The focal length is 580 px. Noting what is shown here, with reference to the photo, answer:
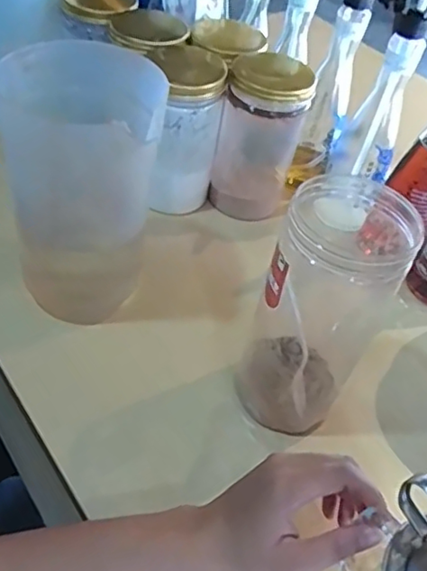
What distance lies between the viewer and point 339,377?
21.22 inches

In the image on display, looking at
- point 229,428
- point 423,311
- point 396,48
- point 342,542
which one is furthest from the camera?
point 423,311

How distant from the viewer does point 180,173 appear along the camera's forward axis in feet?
2.06

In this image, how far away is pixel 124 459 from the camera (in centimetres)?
46.3

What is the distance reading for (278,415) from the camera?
494 millimetres

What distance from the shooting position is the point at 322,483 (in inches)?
14.41

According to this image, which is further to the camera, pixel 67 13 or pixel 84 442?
pixel 67 13

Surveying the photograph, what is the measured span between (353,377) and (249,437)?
11.6cm

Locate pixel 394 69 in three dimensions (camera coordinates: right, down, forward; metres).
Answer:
(0.181, -0.218, 0.590)

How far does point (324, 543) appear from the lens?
365 millimetres

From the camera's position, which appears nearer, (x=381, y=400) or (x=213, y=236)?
(x=381, y=400)

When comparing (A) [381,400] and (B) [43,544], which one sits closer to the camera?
(B) [43,544]

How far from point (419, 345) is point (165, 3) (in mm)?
515

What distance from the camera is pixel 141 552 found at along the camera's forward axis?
38.7 centimetres

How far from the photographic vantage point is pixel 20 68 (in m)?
0.45

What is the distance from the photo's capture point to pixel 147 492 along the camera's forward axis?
1.472 feet

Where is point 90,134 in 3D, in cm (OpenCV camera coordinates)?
(-8.5, -10.4, 39.2)

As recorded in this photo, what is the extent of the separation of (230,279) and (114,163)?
0.23 metres

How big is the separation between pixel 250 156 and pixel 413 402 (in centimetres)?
31.6

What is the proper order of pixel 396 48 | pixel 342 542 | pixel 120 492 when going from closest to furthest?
pixel 342 542 → pixel 120 492 → pixel 396 48

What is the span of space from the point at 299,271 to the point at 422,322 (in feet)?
0.49

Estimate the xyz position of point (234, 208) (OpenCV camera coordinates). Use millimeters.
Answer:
(25, -94, 702)

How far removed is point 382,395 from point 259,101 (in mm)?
315
